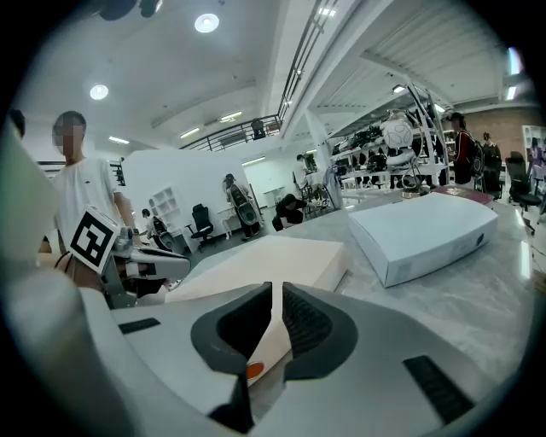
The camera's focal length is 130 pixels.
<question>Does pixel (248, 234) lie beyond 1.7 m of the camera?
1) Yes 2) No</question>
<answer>1) Yes</answer>
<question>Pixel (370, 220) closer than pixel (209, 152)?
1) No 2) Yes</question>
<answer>2) Yes</answer>
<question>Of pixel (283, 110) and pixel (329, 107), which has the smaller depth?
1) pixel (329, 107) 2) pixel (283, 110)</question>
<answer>1) pixel (329, 107)</answer>
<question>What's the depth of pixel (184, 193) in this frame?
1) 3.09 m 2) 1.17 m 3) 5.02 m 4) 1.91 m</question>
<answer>1) 3.09 m</answer>
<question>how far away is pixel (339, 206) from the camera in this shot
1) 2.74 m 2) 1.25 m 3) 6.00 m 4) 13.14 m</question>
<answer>1) 2.74 m</answer>
